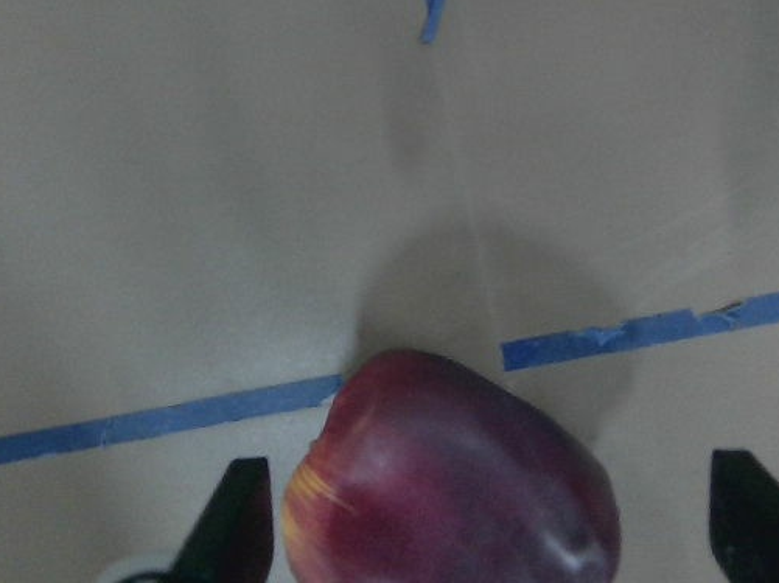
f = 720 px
the red apple side relative to gripper (left/right) ... left
the red apple distance from lens ... 0.183 metres
